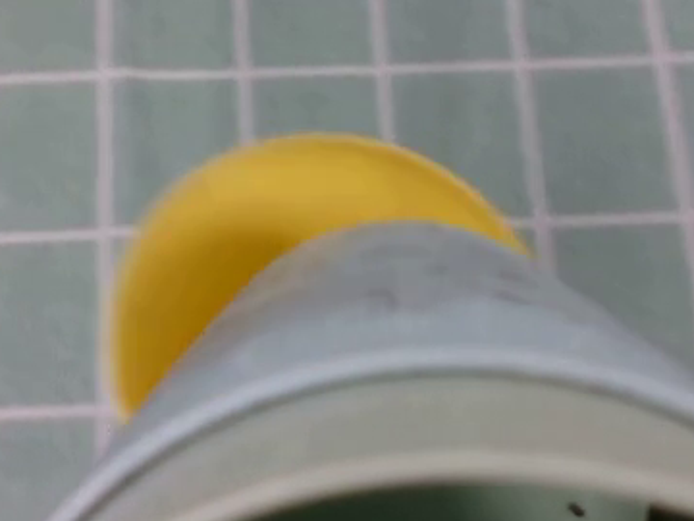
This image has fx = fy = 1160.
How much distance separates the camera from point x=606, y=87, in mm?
Around 352mm.
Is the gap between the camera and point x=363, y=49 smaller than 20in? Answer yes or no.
Yes.
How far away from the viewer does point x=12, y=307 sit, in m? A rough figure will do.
About 0.32m from the camera.
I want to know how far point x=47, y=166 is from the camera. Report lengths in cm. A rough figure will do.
It's about 33cm away.
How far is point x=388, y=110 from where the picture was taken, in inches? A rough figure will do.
I'd estimate 14in.
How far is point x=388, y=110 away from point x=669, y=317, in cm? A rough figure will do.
roughly 10cm
